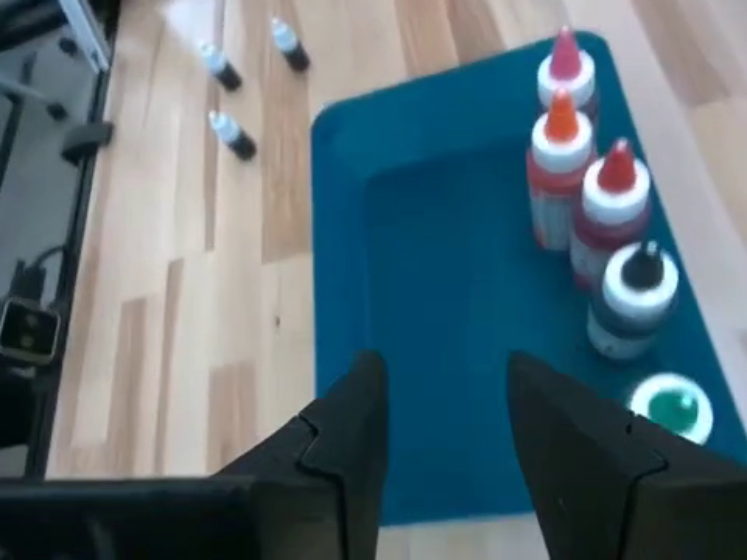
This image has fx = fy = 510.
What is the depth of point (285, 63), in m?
0.465
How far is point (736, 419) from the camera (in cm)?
19.9
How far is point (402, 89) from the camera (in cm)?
31.9
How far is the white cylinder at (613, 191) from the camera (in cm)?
21.2
